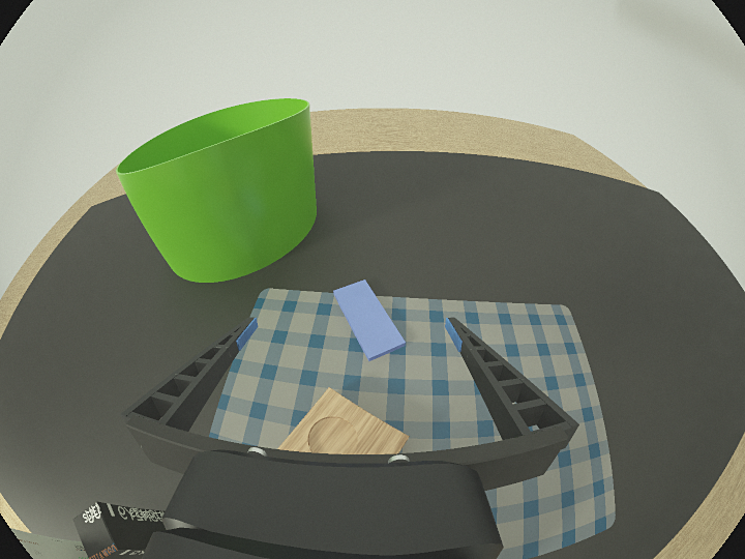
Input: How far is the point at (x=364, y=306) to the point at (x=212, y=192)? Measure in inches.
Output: 6.4 inches
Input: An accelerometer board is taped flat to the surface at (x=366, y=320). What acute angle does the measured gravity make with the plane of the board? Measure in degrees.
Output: 90°
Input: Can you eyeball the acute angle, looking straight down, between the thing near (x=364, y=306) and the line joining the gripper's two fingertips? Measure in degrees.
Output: 65°
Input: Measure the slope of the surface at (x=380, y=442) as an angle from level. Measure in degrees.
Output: 0°
